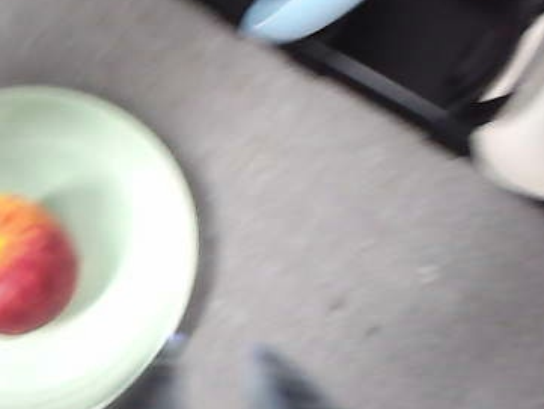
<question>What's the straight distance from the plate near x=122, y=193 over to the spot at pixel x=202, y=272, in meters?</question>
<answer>0.068 m</answer>
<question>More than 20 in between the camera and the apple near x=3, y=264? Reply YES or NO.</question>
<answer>NO</answer>
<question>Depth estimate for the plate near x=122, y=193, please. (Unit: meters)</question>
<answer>0.402 m</answer>
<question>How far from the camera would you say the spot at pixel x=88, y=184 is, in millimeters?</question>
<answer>403 mm</answer>
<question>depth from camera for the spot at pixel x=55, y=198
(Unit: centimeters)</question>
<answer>39.8 cm</answer>
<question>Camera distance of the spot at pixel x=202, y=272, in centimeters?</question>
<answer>39.2 cm</answer>
